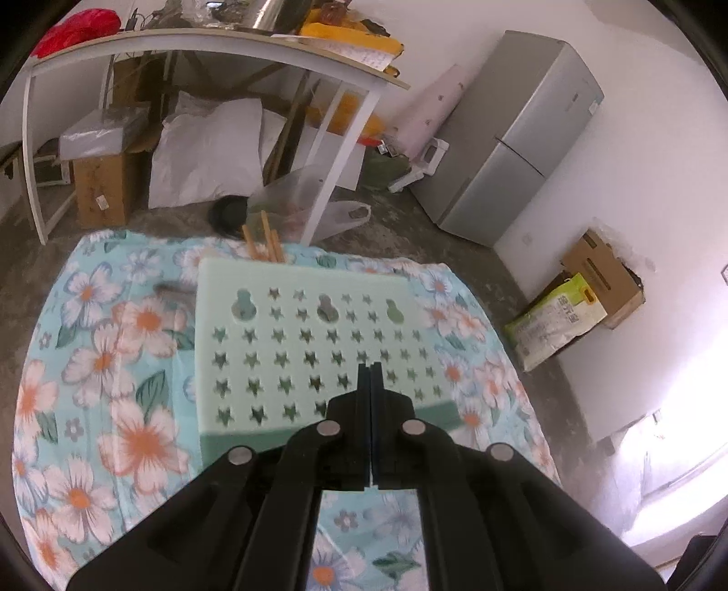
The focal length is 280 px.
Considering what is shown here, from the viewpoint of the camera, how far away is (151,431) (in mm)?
133

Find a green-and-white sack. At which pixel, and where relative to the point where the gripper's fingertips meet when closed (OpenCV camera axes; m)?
(554, 318), offset (0.915, 0.026, 0.987)

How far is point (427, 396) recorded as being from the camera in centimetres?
17.9

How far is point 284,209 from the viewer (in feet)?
3.287

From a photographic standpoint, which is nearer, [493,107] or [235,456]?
[235,456]

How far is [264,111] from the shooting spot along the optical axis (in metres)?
0.906

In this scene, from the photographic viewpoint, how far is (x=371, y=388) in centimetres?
9.8

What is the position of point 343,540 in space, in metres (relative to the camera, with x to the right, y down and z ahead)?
(-0.014, 0.160, 0.140)

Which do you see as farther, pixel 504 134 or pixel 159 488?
pixel 504 134

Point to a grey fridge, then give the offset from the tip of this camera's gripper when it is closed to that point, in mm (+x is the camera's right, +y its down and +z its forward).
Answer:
[514,136], offset (868, -1015, 1095)

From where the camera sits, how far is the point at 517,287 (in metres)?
1.831

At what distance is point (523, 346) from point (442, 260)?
0.654 metres

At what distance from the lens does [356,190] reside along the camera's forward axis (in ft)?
5.221

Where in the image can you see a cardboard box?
[605, 277]

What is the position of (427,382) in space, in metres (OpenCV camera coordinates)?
(0.043, 0.053, 0.185)

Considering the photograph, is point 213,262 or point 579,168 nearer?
point 213,262

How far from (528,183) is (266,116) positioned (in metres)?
1.649

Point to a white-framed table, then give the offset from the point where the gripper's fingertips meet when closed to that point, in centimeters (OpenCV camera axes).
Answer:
[354,135], offset (-2.3, -44.5, 45.3)

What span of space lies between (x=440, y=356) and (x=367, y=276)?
0.130 meters

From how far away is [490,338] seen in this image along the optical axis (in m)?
0.377

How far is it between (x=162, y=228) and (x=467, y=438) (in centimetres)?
110.6

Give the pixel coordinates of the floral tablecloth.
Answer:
(105, 363)

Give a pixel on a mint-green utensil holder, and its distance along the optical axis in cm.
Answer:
(309,345), 17.1 cm
